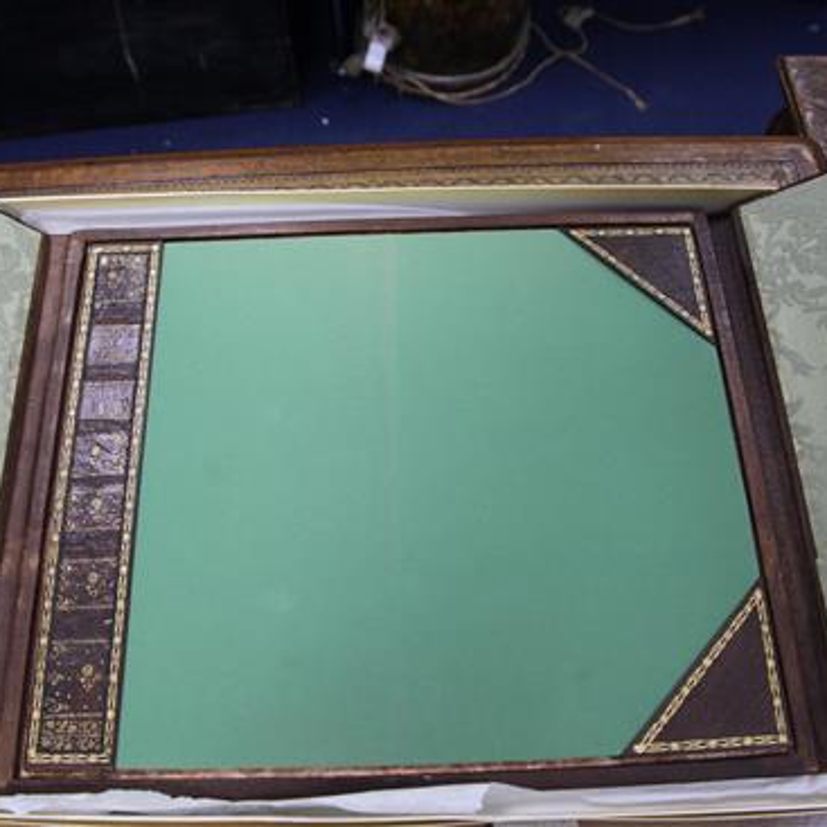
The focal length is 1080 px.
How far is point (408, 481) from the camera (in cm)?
88.0
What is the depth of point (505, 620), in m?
0.833
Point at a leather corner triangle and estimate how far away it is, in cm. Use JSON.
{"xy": [724, 695], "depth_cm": 80.6}
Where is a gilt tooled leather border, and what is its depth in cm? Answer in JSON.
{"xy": [93, 514], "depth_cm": 86.8}
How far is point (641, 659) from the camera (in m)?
0.820
